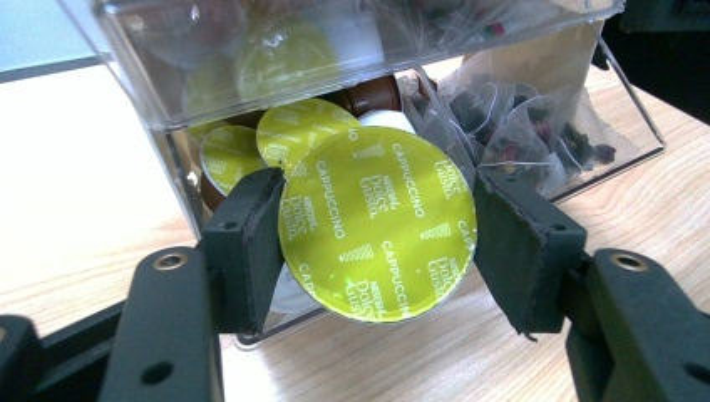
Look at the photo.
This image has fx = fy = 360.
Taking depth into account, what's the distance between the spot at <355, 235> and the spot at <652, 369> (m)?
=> Just about 0.056 m.
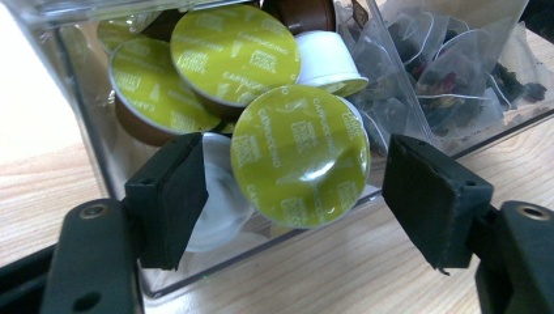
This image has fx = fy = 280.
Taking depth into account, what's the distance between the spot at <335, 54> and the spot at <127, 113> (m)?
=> Just about 0.096 m.
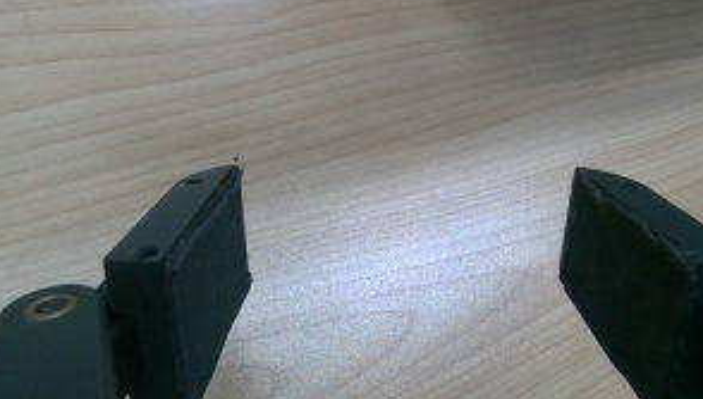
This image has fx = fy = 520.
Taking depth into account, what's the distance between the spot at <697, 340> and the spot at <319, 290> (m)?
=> Just about 0.092 m.
